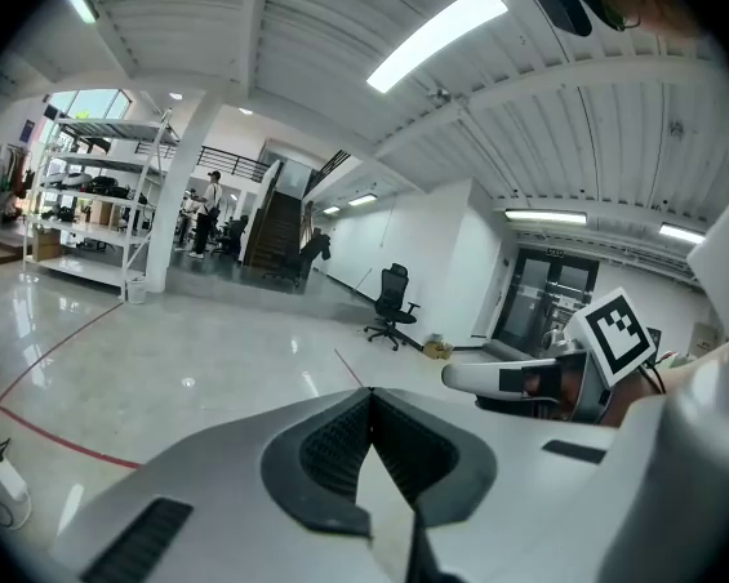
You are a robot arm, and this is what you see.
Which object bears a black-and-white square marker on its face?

The marker is on the white block attached to the device at the right.

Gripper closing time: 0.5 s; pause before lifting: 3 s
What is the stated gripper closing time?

0.5 s

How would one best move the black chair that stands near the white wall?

Roll it gently on its base.

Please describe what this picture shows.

The picture shows a wide-angle view of a bright indoor workspace with a glossy floor, white shelving, a staircase and dark chairs, with a gripper in the foreground.

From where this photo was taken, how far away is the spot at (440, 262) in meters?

2.85 m, roughly.

